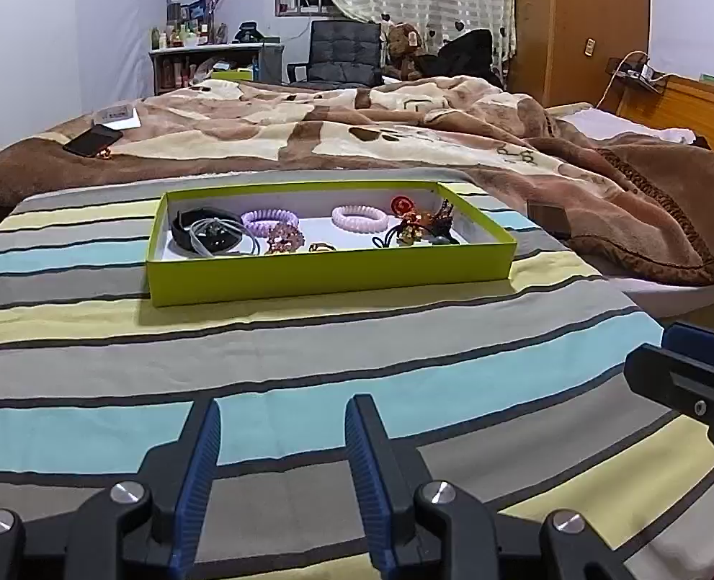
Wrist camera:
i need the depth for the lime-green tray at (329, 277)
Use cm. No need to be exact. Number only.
30
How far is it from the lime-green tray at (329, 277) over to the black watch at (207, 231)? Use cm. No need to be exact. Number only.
12
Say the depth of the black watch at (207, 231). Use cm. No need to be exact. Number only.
34
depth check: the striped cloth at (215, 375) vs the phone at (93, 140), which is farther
phone
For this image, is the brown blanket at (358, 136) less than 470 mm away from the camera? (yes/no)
no
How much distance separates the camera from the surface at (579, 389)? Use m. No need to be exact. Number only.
0.24
